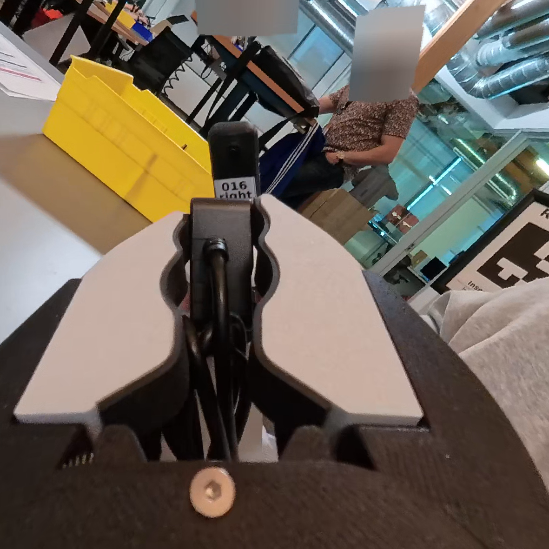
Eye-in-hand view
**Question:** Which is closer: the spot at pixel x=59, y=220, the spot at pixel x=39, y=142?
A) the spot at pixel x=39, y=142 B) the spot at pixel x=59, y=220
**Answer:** B) the spot at pixel x=59, y=220

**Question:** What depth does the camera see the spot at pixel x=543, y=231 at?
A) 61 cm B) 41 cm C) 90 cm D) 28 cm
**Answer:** C) 90 cm

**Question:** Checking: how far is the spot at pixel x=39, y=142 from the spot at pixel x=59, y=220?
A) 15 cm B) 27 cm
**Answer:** A) 15 cm

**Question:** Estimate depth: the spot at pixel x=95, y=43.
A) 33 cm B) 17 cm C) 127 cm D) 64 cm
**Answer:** C) 127 cm

